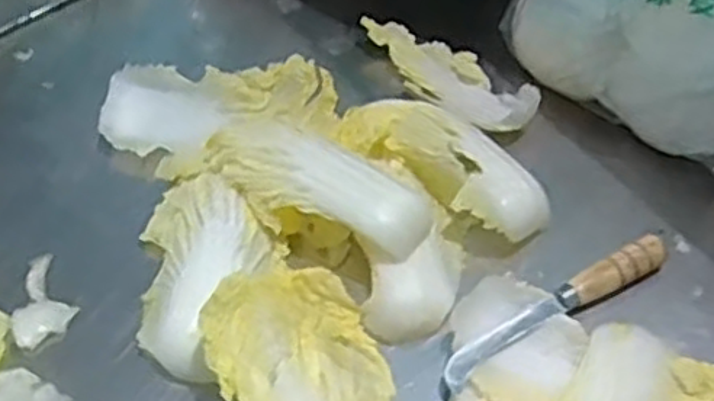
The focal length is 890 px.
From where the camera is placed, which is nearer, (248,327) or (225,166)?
(248,327)

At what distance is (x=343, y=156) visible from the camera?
684mm

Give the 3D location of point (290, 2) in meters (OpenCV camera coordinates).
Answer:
(-0.070, -0.210, 0.938)

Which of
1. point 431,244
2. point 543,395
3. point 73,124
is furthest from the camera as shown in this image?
point 73,124

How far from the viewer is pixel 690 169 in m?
0.755

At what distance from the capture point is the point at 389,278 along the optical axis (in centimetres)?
67.1

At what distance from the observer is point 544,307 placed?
25.96 inches

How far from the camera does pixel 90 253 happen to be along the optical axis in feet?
2.380

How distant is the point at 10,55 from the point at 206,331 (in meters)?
0.435

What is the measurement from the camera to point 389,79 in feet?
2.731

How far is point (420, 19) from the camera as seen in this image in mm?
995

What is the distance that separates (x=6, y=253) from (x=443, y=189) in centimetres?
36.2

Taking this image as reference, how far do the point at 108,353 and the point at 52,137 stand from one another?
0.247 meters

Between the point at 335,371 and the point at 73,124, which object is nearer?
the point at 335,371

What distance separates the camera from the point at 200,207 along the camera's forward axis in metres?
0.696

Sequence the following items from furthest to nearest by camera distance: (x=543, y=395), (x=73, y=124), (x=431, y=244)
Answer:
1. (x=73, y=124)
2. (x=431, y=244)
3. (x=543, y=395)

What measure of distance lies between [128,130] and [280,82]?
141 mm

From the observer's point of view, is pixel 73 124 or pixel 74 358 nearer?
pixel 74 358

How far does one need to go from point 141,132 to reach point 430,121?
25.7 centimetres

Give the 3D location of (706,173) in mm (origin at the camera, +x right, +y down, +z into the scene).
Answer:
(295, -23, 750)

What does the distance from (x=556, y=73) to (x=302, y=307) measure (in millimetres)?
326

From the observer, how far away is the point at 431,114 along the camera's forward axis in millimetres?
727

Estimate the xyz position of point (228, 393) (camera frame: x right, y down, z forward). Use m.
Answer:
(-0.085, 0.127, 0.587)
